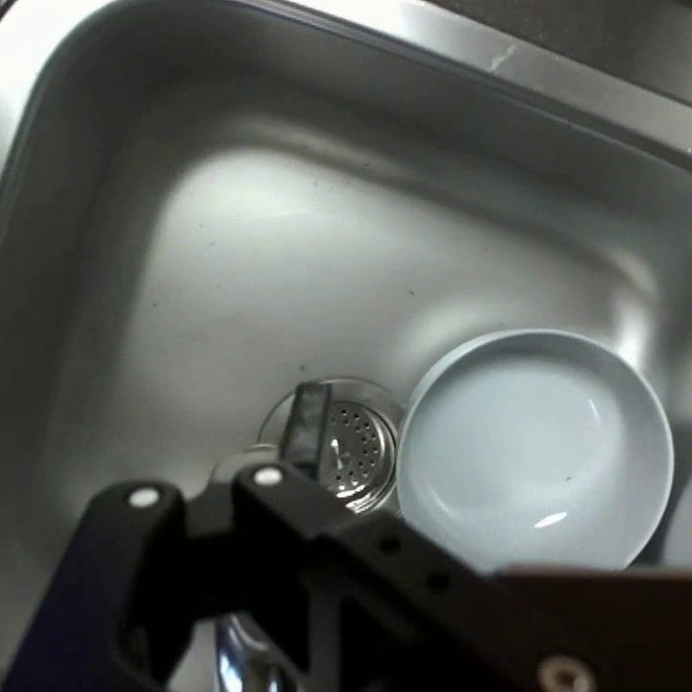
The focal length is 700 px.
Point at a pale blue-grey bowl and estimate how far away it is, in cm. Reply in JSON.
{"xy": [532, 453], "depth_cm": 50.8}
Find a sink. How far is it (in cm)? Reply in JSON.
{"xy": [550, 81], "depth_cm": 33.3}
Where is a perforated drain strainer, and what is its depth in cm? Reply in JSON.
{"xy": [358, 447], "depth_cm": 49.0}
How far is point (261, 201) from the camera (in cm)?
45.9
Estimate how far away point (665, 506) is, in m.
0.456
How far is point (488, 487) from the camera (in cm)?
50.8
